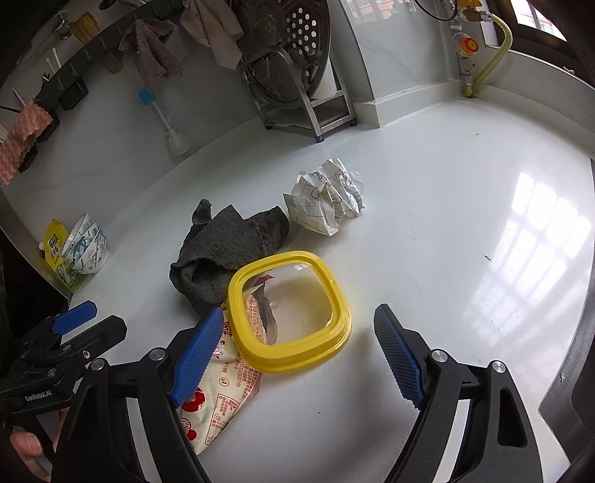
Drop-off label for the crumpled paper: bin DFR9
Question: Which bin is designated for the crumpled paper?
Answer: Bin DFR9

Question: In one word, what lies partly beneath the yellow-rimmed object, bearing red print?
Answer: Wrapper

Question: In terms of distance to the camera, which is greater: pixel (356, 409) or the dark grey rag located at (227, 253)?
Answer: The farther one is the dark grey rag located at (227, 253).

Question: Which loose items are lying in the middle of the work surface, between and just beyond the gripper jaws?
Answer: Dark cloth, crumpled paper, yellow-rimmed plastic item, printed wrapper

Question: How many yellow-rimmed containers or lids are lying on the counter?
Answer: There is one yellow-rimmed item on the counter.

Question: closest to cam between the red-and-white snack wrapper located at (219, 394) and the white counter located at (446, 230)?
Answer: The nearer one is the red-and-white snack wrapper.

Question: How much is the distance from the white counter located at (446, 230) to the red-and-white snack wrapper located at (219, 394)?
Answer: Approximately 18.5 cm.

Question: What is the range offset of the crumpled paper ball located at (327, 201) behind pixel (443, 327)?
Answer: 5.3 cm farther.

